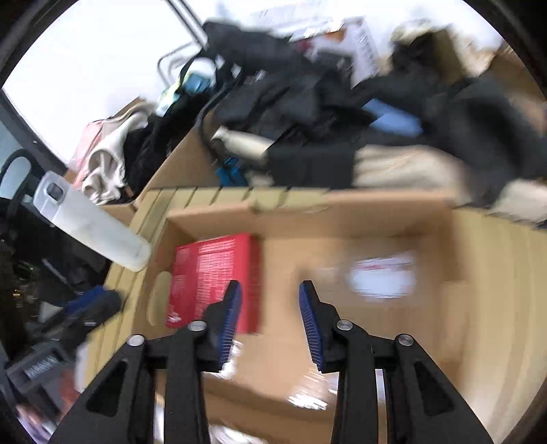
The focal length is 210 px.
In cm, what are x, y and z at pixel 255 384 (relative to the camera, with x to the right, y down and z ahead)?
(-1.5, 15.7, 17.5)

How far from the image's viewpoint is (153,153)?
439mm

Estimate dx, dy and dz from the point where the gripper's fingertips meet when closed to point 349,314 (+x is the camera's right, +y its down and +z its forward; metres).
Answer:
(0.075, 0.042, 0.051)

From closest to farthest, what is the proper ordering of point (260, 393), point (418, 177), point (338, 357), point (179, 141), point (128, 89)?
point (338, 357)
point (260, 393)
point (418, 177)
point (179, 141)
point (128, 89)

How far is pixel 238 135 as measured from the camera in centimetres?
38.0

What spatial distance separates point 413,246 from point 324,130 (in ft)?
0.673

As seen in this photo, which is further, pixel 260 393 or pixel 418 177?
pixel 418 177

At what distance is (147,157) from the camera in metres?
0.433

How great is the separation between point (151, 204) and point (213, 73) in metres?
0.482

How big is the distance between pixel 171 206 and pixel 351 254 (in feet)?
1.055

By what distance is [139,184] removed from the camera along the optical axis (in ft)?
1.456

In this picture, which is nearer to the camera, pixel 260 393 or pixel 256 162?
pixel 260 393

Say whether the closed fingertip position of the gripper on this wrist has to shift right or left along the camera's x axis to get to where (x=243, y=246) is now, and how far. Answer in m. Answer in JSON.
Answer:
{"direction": "left", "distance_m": 0.028}

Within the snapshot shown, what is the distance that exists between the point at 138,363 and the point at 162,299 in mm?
198

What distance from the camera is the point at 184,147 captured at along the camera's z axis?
483 mm

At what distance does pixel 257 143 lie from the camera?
361 millimetres

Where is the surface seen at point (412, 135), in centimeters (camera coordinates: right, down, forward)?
(28.4, -19.3, 31.7)

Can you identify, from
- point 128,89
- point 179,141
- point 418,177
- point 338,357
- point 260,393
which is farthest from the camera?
point 128,89

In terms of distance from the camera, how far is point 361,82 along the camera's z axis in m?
0.358

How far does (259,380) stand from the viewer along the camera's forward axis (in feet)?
0.577

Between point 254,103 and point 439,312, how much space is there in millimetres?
413

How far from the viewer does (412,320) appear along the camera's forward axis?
6.00 inches

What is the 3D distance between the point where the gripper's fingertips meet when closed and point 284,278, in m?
0.094

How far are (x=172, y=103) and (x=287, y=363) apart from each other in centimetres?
57.9

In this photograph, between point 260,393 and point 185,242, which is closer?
point 260,393

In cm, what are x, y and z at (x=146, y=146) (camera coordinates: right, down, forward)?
(-31.6, -22.0, 43.9)

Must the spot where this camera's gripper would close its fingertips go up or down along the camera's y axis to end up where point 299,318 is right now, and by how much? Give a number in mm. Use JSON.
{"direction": "down", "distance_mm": 50}
